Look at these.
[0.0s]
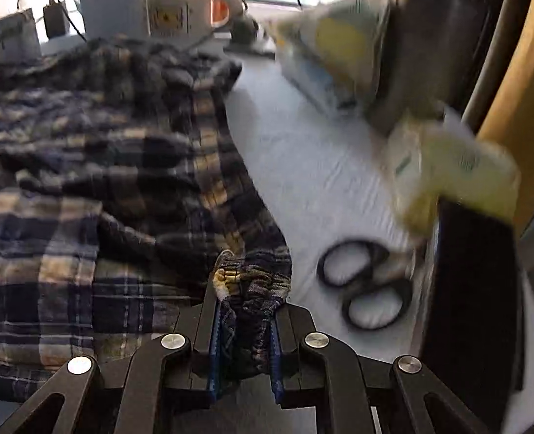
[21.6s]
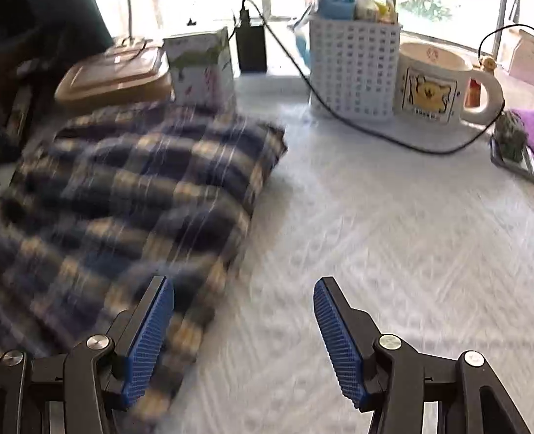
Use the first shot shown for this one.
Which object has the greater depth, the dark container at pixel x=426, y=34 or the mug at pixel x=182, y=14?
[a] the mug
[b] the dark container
[a] the mug
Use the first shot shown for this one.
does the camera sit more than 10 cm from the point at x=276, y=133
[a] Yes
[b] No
[a] Yes
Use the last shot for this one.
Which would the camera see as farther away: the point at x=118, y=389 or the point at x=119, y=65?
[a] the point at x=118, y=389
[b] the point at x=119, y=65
[b] the point at x=119, y=65
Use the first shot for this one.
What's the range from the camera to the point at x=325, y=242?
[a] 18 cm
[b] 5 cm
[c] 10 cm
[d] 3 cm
[a] 18 cm
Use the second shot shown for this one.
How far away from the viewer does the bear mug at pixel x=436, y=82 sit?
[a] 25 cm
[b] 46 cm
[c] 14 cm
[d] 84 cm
[a] 25 cm
